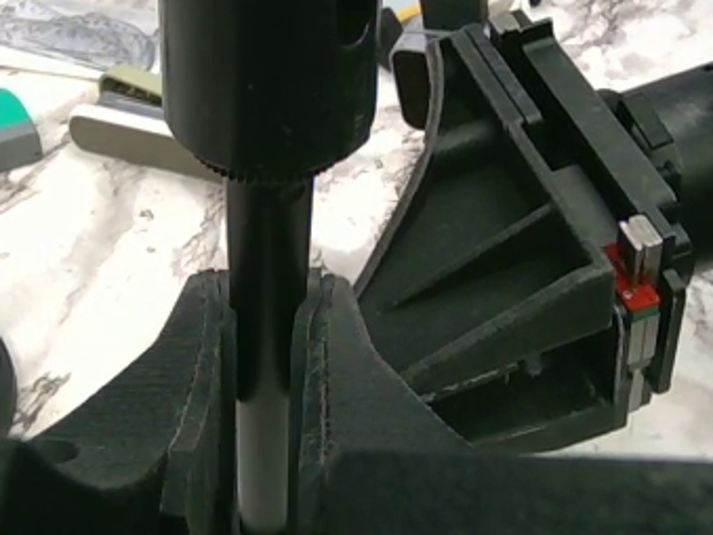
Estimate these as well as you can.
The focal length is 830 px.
<question>Is the gap between the camera and the spot at [91, 192] smaller than 69 centimeters?
1: No
2: Yes</question>
<answer>2: Yes</answer>
<question>Measure the spot at [91, 192] to the spot at [282, 114], straight line.
1: 15.3 centimeters
2: 24.2 centimeters
3: 38.2 centimeters
4: 9.7 centimeters</question>
<answer>3: 38.2 centimeters</answer>
<question>How far from the camera would you say the spot at [177, 226] is?
1: 21.0 centimeters
2: 43.5 centimeters
3: 10.1 centimeters</question>
<answer>2: 43.5 centimeters</answer>
<question>Need the farther of the spot at [282, 114] and the spot at [505, 306] from the camera.
1: the spot at [505, 306]
2: the spot at [282, 114]</question>
<answer>1: the spot at [505, 306]</answer>
<question>Farther one, the spot at [636, 91] or the spot at [158, 165]?
1: the spot at [636, 91]
2: the spot at [158, 165]</question>
<answer>2: the spot at [158, 165]</answer>
